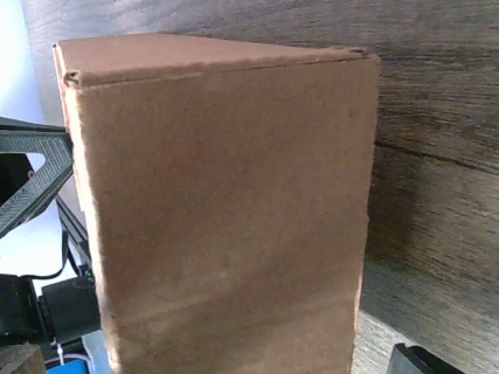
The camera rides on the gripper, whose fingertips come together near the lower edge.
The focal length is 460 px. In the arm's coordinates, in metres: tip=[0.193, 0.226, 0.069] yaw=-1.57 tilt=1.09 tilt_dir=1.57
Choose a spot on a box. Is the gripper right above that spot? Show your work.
Box: pixel (223, 153)
Where the gripper would land: (216, 371)
Gap right in the image ≈ 0.001 m
Gap up in the image ≈ 0.048 m
Image right, in the arm's axes = (cos(yaw), sin(yaw)) = (cos(-1.57), sin(-1.57)) = (0.001, -1.000)
Image up, in the arm's axes = (-sin(yaw), cos(yaw)) = (1.000, 0.001)
Move = gap right × image right + gap up × image up = 0.001 × (0.001, -1.000) + 0.048 × (1.000, 0.001) = (0.048, -0.001) m
Target = tip + move = (0.193, 0.226) + (0.048, -0.001) = (0.241, 0.225) m
Distance to move = √(0.048² + (-0.001)²) = 0.048 m
Lined up (within 0.02 m)? 0.048 ≥ 0.02, so no
